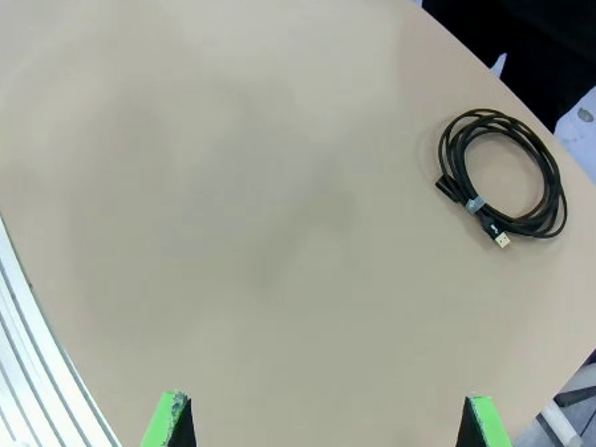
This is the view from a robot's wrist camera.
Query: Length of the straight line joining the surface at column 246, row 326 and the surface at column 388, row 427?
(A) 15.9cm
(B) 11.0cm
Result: (A) 15.9cm
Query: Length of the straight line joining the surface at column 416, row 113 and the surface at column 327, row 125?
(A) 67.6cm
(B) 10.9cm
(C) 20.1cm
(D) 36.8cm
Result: (B) 10.9cm
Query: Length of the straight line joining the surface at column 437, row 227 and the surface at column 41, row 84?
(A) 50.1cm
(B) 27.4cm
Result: (A) 50.1cm
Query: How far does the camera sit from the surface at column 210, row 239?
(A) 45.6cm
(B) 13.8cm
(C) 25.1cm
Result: (A) 45.6cm
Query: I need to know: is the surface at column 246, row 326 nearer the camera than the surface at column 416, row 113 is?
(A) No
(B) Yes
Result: (B) Yes
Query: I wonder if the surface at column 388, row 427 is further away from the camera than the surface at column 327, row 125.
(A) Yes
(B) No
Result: (B) No
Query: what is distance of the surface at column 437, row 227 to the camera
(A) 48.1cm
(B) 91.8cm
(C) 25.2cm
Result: (A) 48.1cm
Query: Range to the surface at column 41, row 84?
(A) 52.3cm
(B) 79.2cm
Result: (A) 52.3cm
